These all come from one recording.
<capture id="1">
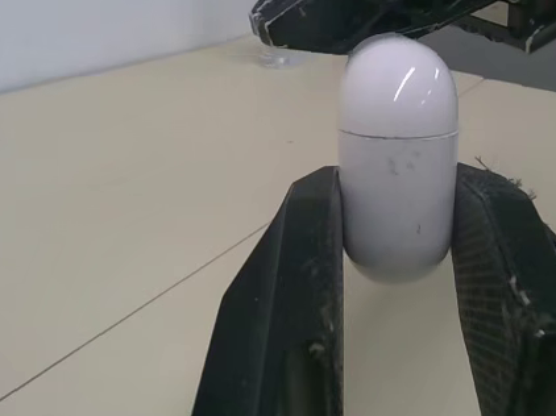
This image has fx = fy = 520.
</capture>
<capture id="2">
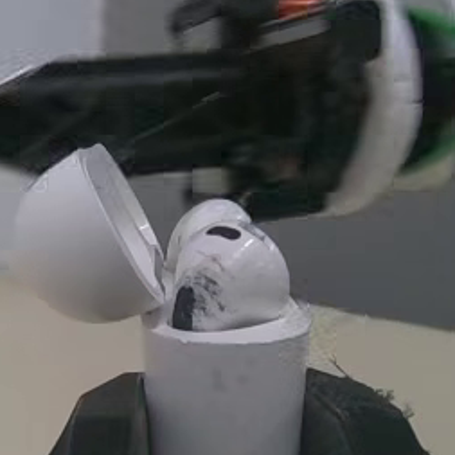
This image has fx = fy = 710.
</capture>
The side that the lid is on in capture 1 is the right.
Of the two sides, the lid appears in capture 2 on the left.
